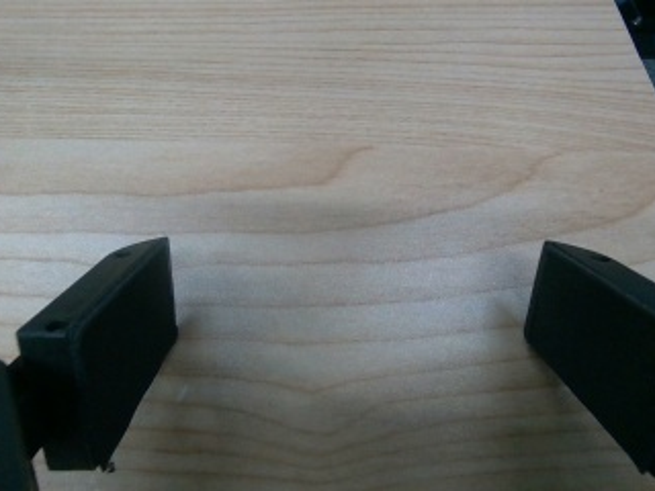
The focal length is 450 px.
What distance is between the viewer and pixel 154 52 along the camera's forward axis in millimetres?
142

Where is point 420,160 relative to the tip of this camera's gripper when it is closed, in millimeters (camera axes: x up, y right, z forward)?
(30, 23, 14)

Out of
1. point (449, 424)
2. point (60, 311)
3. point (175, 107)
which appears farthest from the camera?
point (175, 107)

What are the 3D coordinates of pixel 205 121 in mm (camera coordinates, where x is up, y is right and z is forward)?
(37, -36, 130)

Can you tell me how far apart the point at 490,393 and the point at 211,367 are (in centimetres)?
6.2

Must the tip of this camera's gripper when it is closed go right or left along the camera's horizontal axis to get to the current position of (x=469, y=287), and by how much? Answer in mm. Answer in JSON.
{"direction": "right", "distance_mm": 31}

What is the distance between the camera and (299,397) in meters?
0.097

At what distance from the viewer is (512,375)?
101 mm

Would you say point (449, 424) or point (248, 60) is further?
point (248, 60)

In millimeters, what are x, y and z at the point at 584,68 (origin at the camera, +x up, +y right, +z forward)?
(57, 82, 145)

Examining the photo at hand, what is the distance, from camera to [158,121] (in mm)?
129

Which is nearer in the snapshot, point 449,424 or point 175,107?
point 449,424

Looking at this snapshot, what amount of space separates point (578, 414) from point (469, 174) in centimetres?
6.4

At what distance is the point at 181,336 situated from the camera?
4.02 inches

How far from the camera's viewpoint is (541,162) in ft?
0.419

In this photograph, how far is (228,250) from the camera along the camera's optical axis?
0.367 feet

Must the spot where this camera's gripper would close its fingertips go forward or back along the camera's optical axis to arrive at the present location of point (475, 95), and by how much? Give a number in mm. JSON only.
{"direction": "forward", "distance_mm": 25}

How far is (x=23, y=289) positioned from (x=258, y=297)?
0.058m

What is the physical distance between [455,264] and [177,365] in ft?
0.232

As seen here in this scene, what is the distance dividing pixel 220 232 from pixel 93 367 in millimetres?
59

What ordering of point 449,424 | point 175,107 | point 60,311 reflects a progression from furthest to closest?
1. point 175,107
2. point 449,424
3. point 60,311

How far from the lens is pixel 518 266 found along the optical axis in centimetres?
11.3

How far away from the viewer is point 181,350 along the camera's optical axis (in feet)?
0.328

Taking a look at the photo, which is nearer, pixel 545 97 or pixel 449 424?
pixel 449 424

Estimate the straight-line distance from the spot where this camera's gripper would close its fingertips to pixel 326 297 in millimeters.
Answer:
9

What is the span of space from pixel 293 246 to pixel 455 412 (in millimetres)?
53

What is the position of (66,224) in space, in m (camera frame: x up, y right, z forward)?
(0.006, -0.069, 0.113)
